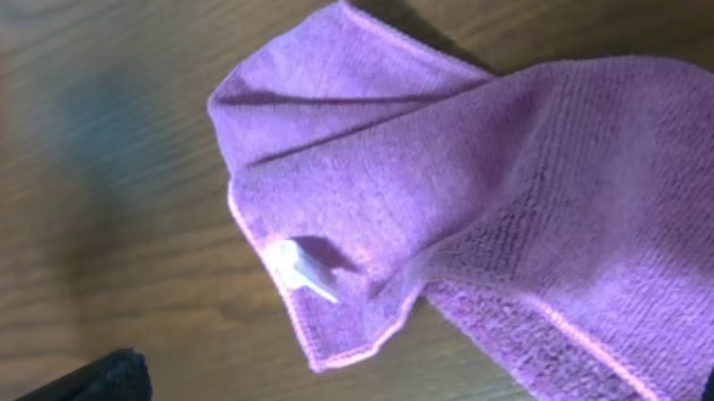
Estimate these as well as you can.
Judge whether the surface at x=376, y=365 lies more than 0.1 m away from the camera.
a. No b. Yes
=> b.
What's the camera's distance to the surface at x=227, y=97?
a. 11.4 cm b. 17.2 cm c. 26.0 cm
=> c.
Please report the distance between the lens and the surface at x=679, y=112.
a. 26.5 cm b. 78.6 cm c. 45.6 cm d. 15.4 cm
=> d.
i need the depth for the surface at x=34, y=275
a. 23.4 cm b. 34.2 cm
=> b.
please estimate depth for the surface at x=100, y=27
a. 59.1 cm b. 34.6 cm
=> b.
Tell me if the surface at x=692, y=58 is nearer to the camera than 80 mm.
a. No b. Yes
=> a.
